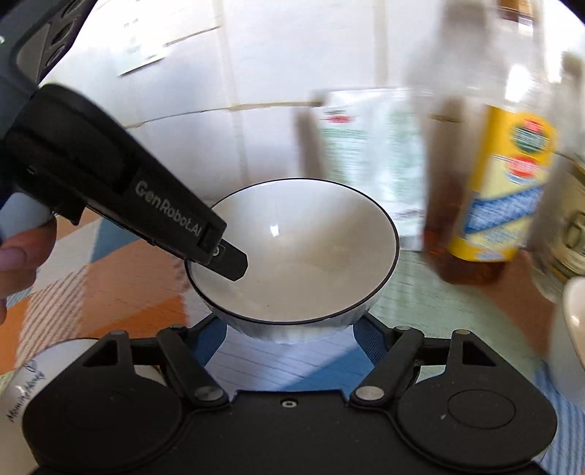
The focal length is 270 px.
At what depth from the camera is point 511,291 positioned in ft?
0.68

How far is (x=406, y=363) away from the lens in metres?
0.07

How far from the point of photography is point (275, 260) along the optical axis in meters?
0.18

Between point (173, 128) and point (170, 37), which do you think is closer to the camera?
point (170, 37)

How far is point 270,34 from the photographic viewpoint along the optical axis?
202 mm

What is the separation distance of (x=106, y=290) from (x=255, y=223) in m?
0.20

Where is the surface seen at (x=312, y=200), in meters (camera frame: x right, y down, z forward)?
(0.014, -0.034, 0.174)

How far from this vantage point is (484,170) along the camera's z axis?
163 millimetres

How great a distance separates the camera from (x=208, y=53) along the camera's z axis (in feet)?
0.75

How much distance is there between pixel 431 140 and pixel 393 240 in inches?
5.60

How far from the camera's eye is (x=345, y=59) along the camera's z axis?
0.20m

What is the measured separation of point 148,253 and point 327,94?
255 mm

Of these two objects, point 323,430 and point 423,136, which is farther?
point 423,136

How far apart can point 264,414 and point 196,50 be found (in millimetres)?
322

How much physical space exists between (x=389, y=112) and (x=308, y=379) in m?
0.22

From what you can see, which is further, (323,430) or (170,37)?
(170,37)

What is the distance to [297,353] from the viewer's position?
0.19 m

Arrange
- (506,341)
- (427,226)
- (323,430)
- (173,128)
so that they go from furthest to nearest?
(173,128), (427,226), (506,341), (323,430)

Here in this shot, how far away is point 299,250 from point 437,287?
13.8 centimetres

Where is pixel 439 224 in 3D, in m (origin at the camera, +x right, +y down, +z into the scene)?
(0.150, -0.030, 0.251)

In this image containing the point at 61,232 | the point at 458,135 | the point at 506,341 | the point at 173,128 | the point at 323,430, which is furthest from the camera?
the point at 61,232

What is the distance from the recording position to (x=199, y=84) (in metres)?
0.26

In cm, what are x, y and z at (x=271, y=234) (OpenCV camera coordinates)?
(-1.2, -1.3, 17.8)
